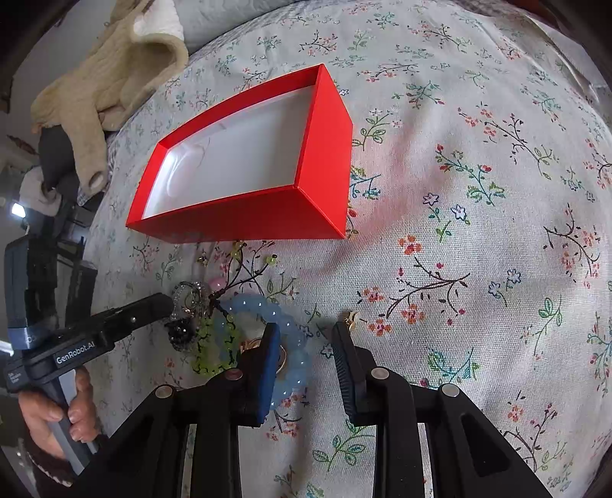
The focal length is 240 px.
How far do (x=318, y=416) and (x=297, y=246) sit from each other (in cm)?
10.0

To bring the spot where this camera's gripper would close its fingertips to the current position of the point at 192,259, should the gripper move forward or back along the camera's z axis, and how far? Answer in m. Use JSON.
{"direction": "forward", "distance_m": 0.060}

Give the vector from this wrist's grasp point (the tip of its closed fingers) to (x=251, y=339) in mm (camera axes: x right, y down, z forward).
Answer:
(-35, 6, 8)

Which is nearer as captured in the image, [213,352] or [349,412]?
[349,412]

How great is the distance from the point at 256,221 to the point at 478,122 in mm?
168

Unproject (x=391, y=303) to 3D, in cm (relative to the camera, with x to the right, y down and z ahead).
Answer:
(4.3, 1.7, 11.4)

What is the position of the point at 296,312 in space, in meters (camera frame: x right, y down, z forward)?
(-0.006, 0.024, 0.132)

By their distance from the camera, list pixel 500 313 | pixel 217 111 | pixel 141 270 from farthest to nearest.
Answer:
pixel 141 270, pixel 217 111, pixel 500 313

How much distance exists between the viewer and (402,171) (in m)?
0.127

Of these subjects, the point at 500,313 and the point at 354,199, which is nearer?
the point at 500,313

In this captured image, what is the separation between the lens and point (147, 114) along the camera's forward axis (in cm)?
35.2

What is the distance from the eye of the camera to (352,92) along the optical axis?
0.505ft

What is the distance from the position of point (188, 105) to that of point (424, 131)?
0.408 m

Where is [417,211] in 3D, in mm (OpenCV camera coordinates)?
(60, -31, 115)

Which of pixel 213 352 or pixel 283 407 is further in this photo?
pixel 213 352

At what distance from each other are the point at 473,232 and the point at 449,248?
0.058ft

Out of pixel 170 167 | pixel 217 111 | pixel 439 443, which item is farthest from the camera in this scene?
pixel 170 167

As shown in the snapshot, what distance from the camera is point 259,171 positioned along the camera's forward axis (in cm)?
12.1

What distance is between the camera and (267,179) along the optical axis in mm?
116

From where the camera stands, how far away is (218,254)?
0.556ft

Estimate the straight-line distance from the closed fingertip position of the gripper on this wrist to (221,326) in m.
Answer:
0.059

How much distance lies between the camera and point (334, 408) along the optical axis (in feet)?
0.364

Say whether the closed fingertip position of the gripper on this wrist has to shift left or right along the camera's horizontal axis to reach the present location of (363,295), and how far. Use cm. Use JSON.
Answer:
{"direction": "right", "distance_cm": 2.8}

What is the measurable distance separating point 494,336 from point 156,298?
0.742ft

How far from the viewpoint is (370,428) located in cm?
10.0

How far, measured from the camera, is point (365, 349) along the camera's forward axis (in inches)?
3.90

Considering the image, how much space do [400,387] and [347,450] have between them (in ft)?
0.211
